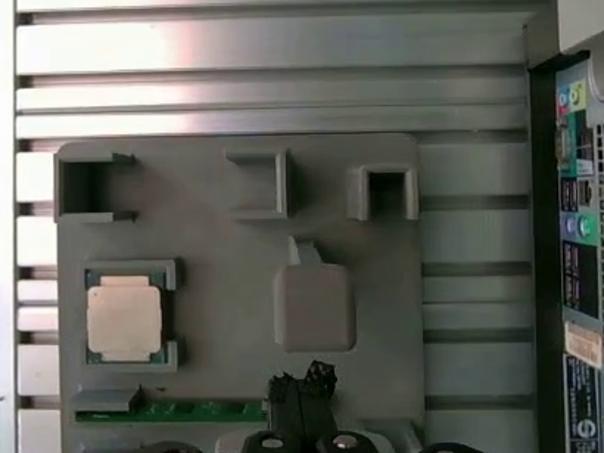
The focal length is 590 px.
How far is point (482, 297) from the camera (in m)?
0.349
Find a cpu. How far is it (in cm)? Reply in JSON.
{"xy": [125, 317], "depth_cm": 33.6}
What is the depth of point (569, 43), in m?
0.285
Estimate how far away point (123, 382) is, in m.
0.350
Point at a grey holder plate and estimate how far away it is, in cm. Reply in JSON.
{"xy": [234, 239], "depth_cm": 35.0}
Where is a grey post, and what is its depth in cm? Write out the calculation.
Pixel: (314, 306)
Edges: (275, 296), (353, 294)
Span in pixels = √((353 - 275)² + (296 - 294)²) = 78 px
Actual span ≈ 2.8 cm
Distance from the camera = focal length · actual span / span in pixels = 590 · 2.8 / 78 = 21.2 cm
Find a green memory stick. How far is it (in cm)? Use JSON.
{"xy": [196, 410], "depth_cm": 33.3}
